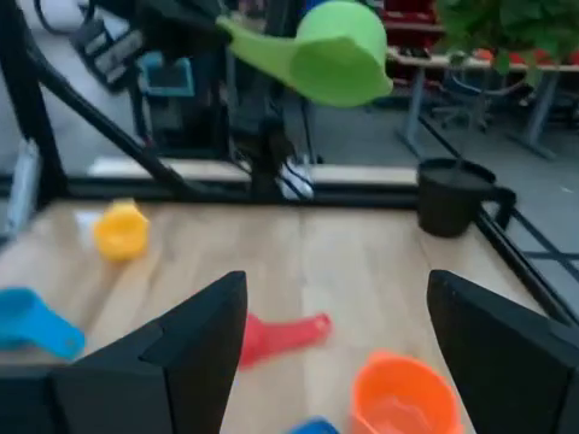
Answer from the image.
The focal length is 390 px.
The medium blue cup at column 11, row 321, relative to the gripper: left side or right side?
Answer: Left
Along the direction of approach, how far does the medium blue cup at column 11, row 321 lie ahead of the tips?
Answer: 235 millimetres
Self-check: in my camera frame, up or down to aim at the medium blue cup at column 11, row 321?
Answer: Down
